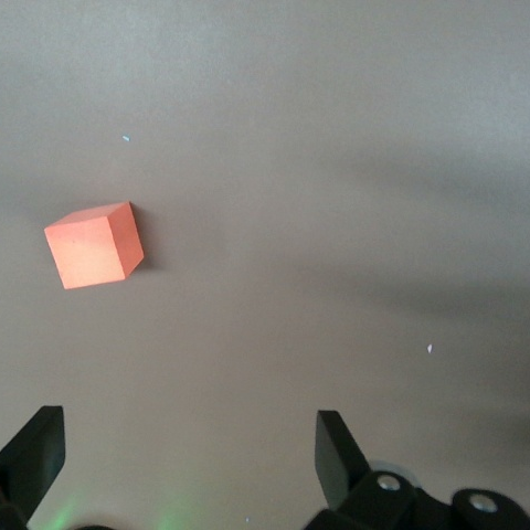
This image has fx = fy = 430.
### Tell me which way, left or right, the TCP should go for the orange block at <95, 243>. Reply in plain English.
In this image, the orange block at <95, 243> sits on the gripper's left.

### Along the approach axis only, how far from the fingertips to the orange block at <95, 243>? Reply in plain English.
Looking down the gripper's axis, the fingertips are behind the orange block at <95, 243> by 21.9 cm.

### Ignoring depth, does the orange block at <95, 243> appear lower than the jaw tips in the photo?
No.

